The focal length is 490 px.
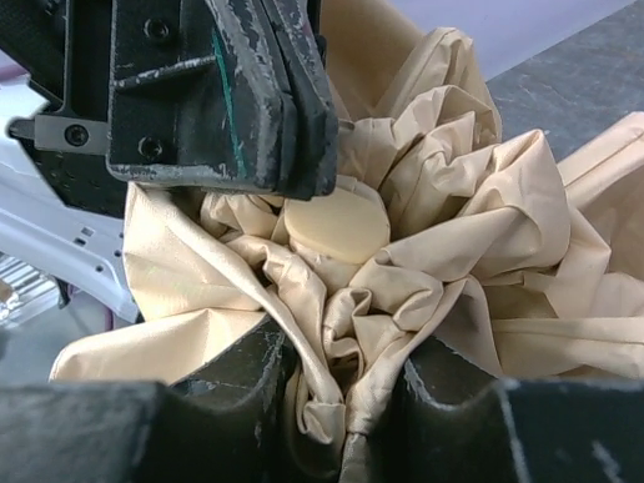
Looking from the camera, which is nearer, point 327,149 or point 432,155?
point 327,149

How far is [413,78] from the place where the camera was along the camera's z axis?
139 millimetres

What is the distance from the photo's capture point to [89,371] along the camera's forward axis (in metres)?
0.132

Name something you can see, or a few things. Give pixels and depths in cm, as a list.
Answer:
- pale round cap (337, 220): 10.2 cm

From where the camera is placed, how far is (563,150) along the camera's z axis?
52.7 centimetres

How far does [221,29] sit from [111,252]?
1.164 ft

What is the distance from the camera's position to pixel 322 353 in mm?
92

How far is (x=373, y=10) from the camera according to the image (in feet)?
0.520

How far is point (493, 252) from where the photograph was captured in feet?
0.352

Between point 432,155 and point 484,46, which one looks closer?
point 432,155

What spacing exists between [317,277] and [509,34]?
0.738 metres

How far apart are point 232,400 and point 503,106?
24.85 inches

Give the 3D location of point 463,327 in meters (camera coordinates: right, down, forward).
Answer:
(0.031, 0.019, 0.107)

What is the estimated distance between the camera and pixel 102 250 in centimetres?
40.3

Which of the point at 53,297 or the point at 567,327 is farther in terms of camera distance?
the point at 53,297

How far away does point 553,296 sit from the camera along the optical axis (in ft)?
0.389

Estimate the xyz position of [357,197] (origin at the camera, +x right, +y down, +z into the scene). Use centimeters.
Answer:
(0.8, -0.9, 10.3)

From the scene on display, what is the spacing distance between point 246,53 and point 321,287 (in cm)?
4.5
